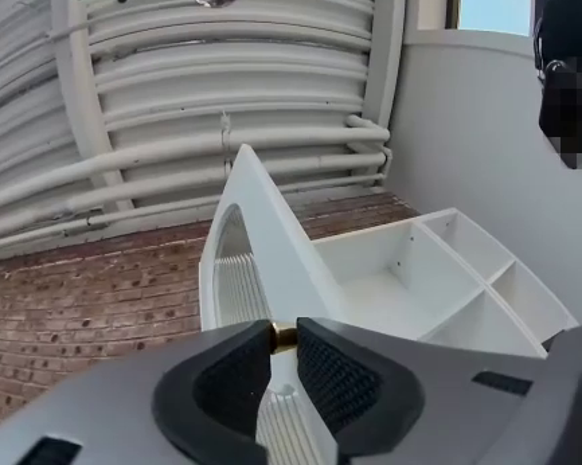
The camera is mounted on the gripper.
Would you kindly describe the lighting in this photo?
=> Bright and fairly even.
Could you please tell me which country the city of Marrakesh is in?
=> Marrakesh is in Morocco.
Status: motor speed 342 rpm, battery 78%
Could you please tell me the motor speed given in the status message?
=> The motor speed is 342 rpm.
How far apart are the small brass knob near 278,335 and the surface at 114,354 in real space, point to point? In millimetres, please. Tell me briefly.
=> About 817 mm apart.
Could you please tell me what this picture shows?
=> A gripper with dark fingers is in the foreground, in front of a white ribbed object and a white unit with open compartments, with brickwork and white pipes behind.
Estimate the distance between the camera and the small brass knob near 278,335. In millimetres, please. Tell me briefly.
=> Estimated at 106 mm.
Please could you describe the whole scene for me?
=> The view looks out over a grey and black gripper with a small gold-coloured piece between its fingers. Beyond it are a pointed white object with a ribbed inside and a white unit divided into compartments. A reddish-brown brick surface, white pipes and a pale wall fill the background.
